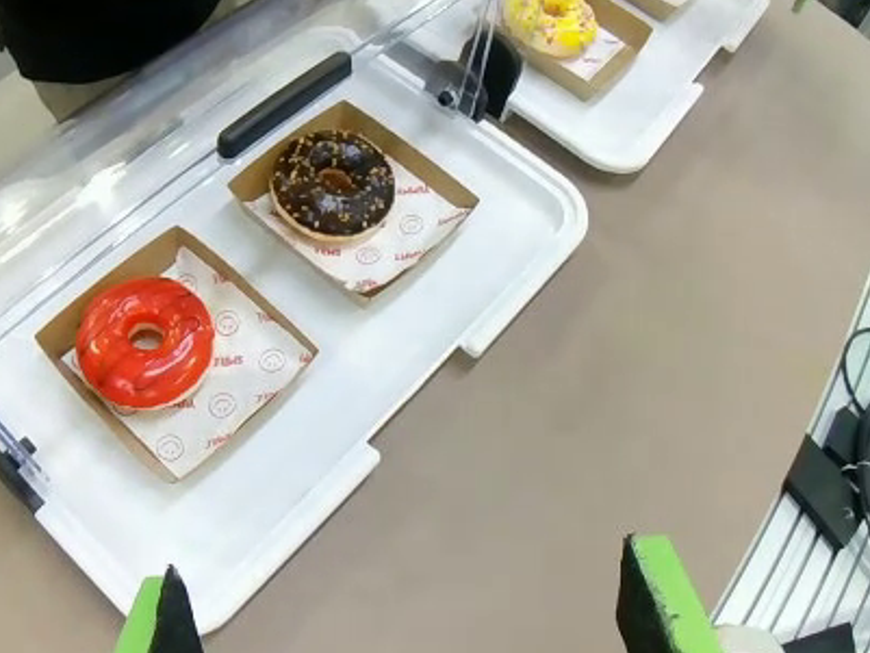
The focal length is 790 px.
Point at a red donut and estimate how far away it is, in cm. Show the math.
Pixel: (131, 374)
Endpoints: (77, 343), (211, 343)
Size in the image = 211 − 77 = 134 px
True size ≈ 8.8 cm
Distance = focal length × true size ÷ size in the image = 790 × 8.8 ÷ 134 = 51.9 cm
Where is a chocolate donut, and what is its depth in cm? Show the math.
Pixel: (333, 181)
Endpoints: (270, 186), (393, 186)
Size in the image = 393 − 270 = 123 px
True size ≈ 9.2 cm
Distance = focal length × true size ÷ size in the image = 790 × 9.2 ÷ 123 = 59.1 cm
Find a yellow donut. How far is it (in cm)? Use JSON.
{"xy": [549, 18], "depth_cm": 68.6}
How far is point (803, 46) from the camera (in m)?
0.79
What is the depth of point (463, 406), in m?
0.54
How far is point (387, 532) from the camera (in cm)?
49.5
